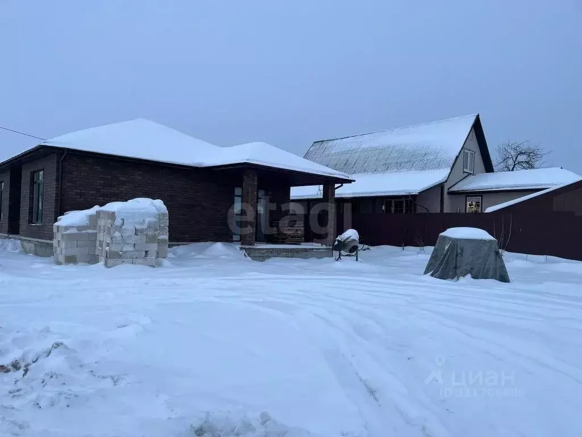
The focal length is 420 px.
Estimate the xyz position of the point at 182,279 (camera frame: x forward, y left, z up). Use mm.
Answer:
(7910, 2023, -1131)

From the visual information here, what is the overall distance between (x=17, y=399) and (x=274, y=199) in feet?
42.4

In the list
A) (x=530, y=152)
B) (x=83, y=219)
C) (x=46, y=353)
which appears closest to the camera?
(x=46, y=353)

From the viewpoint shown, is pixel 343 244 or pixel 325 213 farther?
pixel 325 213

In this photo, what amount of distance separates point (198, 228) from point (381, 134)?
15.8 meters

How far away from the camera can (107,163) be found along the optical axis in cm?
1165

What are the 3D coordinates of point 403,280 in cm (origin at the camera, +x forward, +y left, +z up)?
(847, -226, -124)

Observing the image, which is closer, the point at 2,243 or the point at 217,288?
the point at 217,288

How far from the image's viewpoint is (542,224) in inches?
553

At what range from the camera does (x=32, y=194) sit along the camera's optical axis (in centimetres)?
1319

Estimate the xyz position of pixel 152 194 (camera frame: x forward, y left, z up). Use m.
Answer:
(12.48, 4.08, 0.71)

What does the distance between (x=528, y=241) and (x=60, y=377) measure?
48.5 ft

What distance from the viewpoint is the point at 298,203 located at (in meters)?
21.6

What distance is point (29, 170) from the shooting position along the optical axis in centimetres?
1314

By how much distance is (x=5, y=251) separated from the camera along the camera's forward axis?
13336mm

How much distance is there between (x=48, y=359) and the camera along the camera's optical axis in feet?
11.3

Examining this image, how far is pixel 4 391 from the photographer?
3055 mm

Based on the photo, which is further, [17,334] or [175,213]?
[175,213]

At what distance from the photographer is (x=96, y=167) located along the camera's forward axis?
37.8 feet

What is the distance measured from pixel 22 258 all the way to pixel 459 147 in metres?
18.4

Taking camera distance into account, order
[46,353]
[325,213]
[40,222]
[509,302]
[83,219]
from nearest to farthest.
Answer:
[46,353]
[509,302]
[83,219]
[40,222]
[325,213]

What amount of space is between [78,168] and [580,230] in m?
15.0

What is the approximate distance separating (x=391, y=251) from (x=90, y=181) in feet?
35.3
